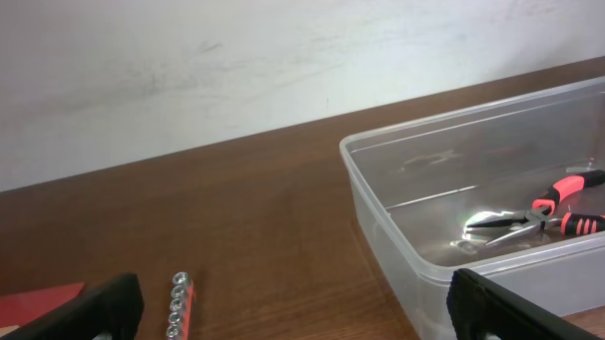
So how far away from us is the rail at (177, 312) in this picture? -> 0.275 meters.
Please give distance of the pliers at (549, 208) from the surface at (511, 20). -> 0.463 meters.
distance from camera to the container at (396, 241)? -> 0.212 meters.
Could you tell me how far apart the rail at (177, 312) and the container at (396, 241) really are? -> 0.196 meters.
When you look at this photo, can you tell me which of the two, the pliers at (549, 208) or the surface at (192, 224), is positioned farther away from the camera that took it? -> The surface at (192, 224).
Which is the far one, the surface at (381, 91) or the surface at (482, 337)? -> The surface at (381, 91).
